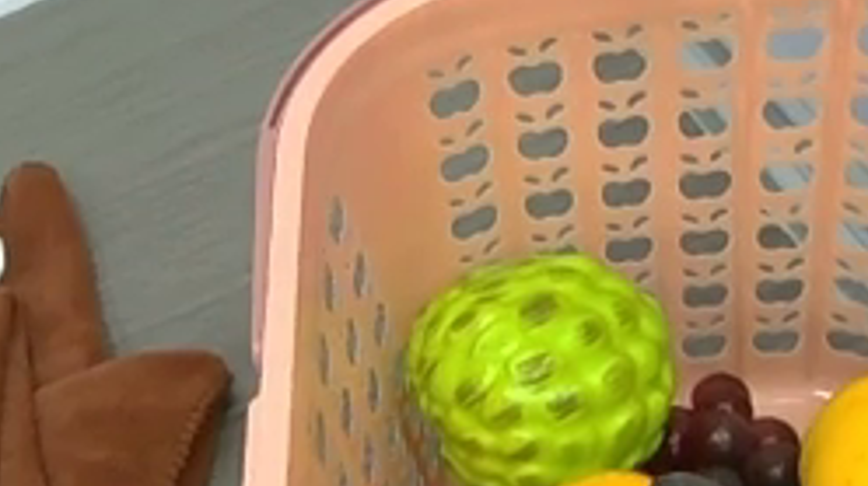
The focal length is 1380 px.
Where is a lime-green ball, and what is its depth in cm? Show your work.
Location: (544, 354)
Endpoints: (435, 429), (663, 315)
Apparent size = √((663 − 435)² + (429 − 315)²) = 255 px
Real size ≈ 7.0 cm
Distance from the camera = focal length × real size ÷ apparent size = 1380 × 7.0 ÷ 255 = 37.9 cm
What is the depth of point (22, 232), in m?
0.559
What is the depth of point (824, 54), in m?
0.350
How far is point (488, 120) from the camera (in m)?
0.377
